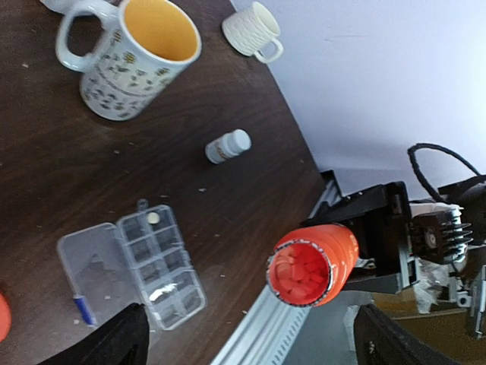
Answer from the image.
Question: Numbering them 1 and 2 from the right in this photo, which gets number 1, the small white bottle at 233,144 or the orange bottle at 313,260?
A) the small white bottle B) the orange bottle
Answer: B

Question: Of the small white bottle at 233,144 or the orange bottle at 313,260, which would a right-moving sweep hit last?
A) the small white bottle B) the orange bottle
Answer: B

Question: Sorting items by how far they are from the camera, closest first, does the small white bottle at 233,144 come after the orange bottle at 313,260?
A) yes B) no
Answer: A

